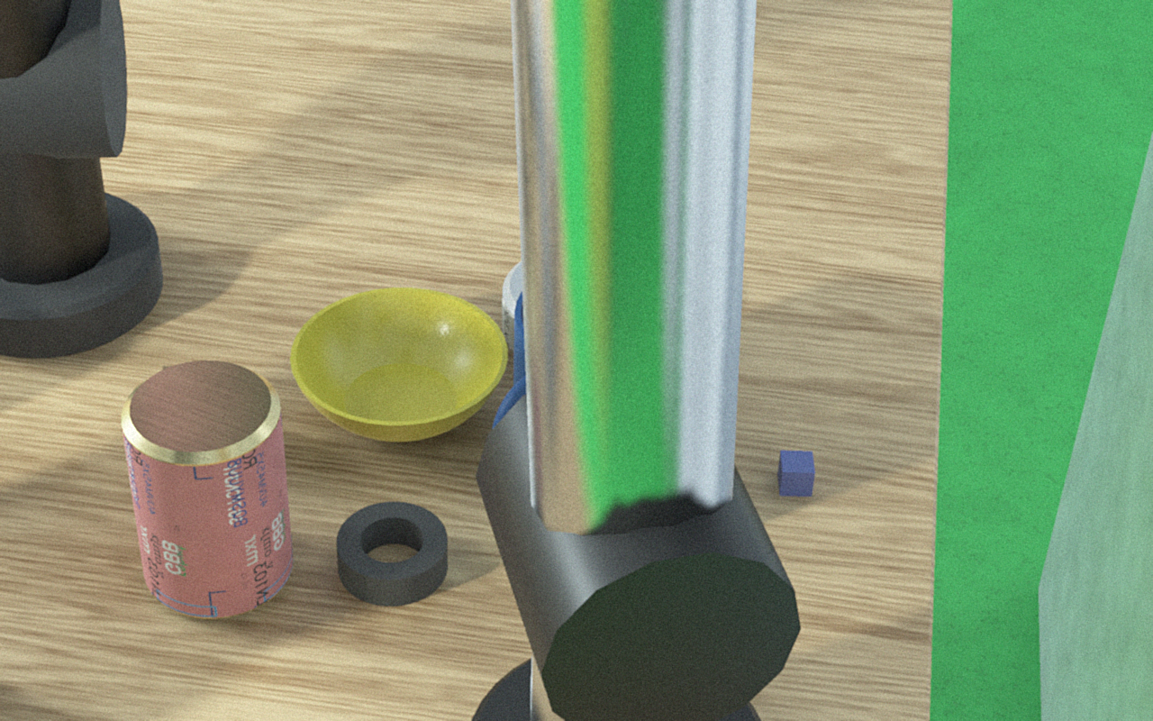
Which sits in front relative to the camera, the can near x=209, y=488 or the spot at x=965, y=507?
the can near x=209, y=488
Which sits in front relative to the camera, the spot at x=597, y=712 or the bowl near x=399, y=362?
the spot at x=597, y=712
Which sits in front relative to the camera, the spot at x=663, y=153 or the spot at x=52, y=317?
the spot at x=663, y=153
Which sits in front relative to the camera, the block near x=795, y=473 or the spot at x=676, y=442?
the spot at x=676, y=442
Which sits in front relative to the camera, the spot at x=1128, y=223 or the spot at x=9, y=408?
the spot at x=9, y=408
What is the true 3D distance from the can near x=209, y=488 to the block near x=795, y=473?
313 mm
